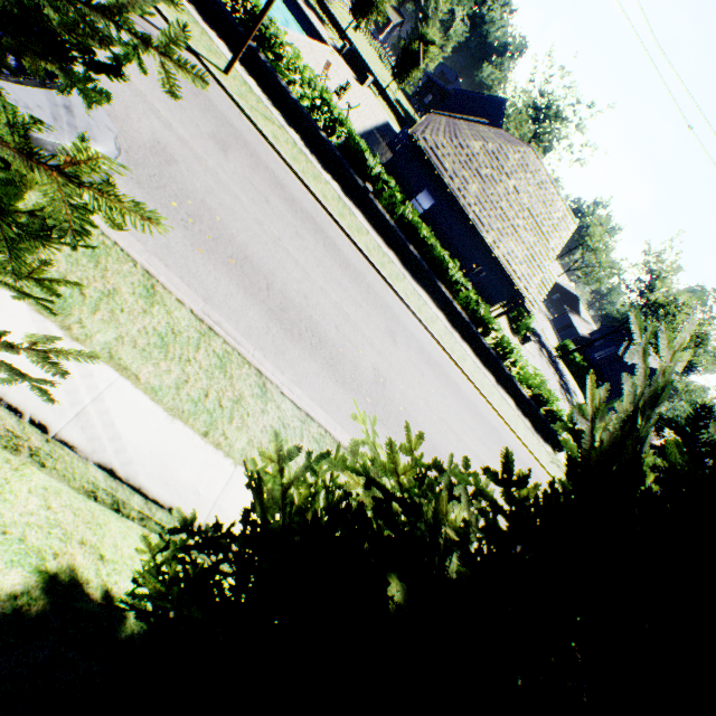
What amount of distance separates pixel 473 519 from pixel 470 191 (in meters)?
19.7

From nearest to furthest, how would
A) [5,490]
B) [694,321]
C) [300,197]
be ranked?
[694,321]
[5,490]
[300,197]

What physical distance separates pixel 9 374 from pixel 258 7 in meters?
18.3

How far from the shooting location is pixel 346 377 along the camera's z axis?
9758mm

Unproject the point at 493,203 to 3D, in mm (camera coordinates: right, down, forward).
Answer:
(7487, -8535, 19719)

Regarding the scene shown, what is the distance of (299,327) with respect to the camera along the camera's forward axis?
9.24 metres

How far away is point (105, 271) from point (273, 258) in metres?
4.53

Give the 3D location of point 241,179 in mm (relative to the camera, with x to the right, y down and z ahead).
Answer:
(-3419, -5218, 10469)

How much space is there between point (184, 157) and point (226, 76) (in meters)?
6.29

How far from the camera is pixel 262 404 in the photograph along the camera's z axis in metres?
7.01

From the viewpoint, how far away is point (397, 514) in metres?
2.37

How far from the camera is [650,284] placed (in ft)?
156

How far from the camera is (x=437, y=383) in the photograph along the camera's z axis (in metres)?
14.3

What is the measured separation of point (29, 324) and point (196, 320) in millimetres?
2424

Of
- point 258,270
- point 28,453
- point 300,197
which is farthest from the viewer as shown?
point 300,197

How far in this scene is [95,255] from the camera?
19.2 ft

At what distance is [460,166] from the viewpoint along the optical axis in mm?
18641

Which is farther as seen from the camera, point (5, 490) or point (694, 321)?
point (5, 490)

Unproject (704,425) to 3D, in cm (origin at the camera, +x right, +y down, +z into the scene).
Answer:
(146, 29, 151)

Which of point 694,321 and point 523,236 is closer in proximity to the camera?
point 694,321

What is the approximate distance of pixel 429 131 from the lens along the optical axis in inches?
782

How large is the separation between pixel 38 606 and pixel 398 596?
313 cm

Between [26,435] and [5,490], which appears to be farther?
[26,435]
